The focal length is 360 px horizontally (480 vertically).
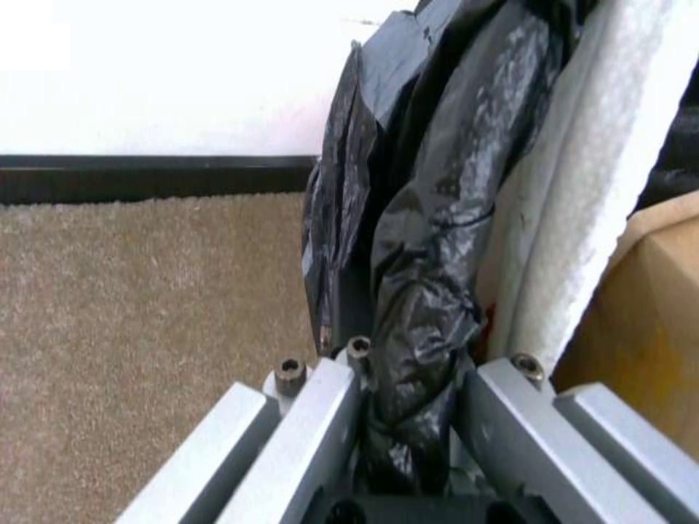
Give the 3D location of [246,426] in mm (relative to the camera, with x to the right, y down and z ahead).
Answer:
(-22, 27, 78)

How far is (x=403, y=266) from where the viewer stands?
0.087 m

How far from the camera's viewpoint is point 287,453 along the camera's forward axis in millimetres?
70

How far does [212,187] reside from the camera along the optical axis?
39.7 cm

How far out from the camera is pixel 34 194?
0.341 metres

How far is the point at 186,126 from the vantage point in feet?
1.079

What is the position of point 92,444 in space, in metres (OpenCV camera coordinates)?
(-0.229, 0.123, 0.318)

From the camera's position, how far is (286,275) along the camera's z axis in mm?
415

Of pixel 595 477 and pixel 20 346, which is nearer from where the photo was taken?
pixel 595 477

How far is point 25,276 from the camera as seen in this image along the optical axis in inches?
13.10

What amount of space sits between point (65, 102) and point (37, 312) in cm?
15.4

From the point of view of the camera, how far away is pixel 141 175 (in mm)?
357

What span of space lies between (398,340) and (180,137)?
0.324 m

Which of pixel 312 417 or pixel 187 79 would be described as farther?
pixel 187 79

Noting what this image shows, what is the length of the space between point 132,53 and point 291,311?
236 millimetres

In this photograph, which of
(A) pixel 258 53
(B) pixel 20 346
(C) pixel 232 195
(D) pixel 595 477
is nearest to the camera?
(D) pixel 595 477

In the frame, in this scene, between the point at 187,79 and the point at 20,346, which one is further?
the point at 20,346

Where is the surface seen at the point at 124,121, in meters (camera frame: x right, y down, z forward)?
(-0.194, -0.091, 0.307)

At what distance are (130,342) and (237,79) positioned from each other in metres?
0.218

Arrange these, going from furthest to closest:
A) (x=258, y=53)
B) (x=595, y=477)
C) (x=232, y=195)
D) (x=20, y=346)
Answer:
(x=232, y=195)
(x=20, y=346)
(x=258, y=53)
(x=595, y=477)

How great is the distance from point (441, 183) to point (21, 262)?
0.415 meters

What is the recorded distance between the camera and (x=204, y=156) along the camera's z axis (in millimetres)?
365

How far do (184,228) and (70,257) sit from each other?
0.345 feet
